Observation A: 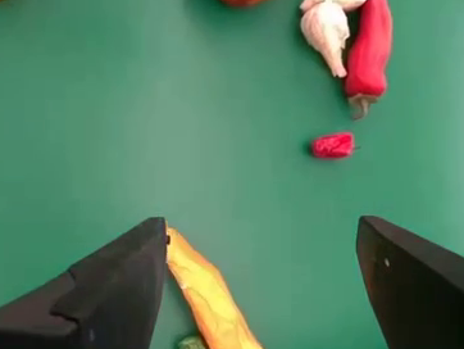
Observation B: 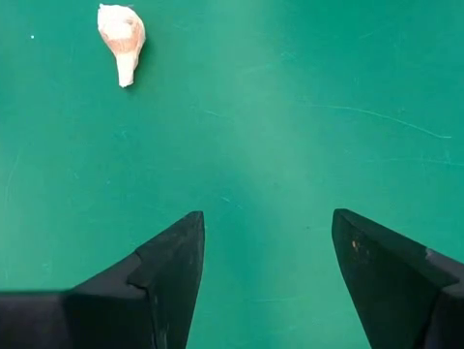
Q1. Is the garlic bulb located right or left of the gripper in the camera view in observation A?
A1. right

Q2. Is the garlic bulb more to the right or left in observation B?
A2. left

